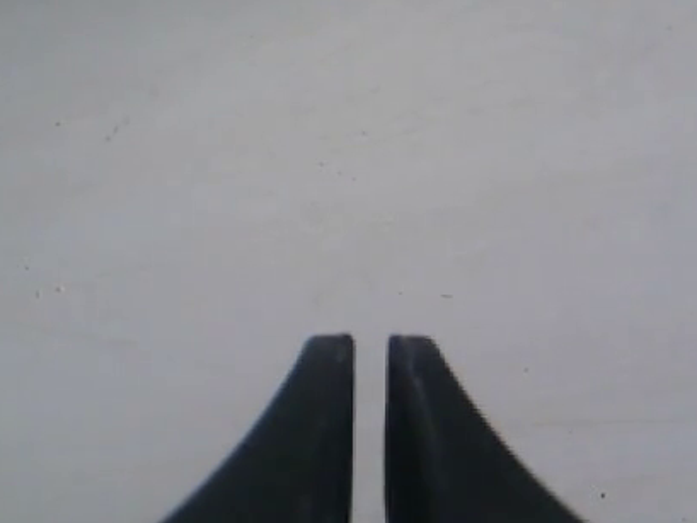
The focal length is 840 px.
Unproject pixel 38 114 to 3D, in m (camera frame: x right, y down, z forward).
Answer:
(-0.128, -0.061, 0.348)

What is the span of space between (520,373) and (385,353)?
0.169 feet

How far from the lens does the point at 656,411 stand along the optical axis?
0.313 metres

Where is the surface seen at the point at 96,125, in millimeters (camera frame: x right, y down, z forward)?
(-103, -56, 343)

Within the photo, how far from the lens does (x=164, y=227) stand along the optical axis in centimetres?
34.3

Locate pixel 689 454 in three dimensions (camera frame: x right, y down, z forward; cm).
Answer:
(12.4, 6.9, 31.3)

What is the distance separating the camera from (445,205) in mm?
319

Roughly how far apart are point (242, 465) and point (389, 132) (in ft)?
0.810

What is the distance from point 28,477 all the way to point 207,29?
0.661 feet

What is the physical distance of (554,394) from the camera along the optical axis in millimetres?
320

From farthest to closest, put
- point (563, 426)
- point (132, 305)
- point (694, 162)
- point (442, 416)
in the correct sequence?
point (132, 305)
point (563, 426)
point (694, 162)
point (442, 416)

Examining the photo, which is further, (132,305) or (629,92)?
(132,305)

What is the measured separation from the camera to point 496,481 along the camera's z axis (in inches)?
3.24

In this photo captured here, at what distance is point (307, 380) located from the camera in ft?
0.334

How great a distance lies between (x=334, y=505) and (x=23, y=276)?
11.95 inches

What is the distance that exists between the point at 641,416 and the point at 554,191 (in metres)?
0.088

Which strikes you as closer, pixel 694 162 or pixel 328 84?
pixel 694 162

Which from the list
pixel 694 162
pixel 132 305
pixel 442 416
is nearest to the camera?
pixel 442 416

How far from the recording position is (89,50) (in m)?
0.340

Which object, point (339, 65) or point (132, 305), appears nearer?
point (339, 65)

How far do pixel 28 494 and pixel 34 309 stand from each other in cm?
7.8

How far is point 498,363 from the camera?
323mm

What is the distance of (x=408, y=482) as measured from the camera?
95mm
